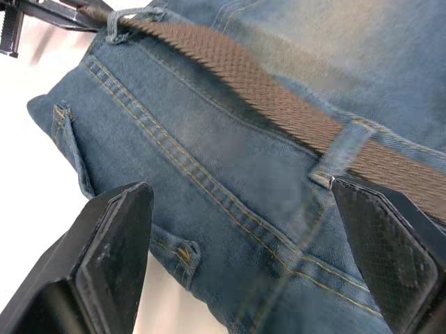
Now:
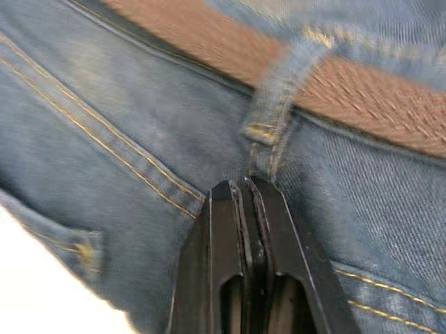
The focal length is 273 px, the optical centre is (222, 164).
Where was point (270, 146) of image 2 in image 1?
[328, 189]
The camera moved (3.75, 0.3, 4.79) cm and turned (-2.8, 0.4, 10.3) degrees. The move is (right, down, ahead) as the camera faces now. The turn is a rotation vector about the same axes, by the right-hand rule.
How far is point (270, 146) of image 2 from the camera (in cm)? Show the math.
Match in image 1: (328, 189)
Lens distortion: small
Corrected for the turn = (328, 189) rotated by (2.8, -0.4, -10.3) degrees = (327, 157)
Disparity in x = 327 - 270 = 57 px
Pixels from centre = 327 - 222 = 105 px
Depth = (focal length * move right - pixels from centre * move ahead) / disparity = (273 * 3.75 - 105 * 4.79) / 57 = (1023.75 - 502.95) / 57 = 520.8 / 57 = 9.1 cm
